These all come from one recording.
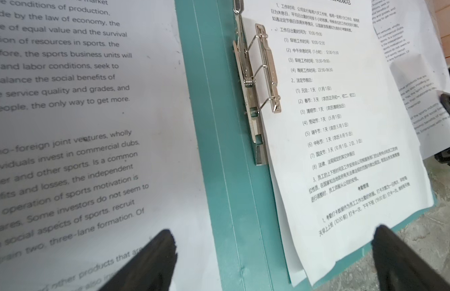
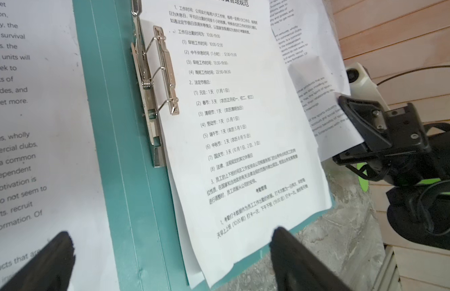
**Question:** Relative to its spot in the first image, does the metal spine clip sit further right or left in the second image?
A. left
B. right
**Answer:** A

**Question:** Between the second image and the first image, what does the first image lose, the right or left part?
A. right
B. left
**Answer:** A

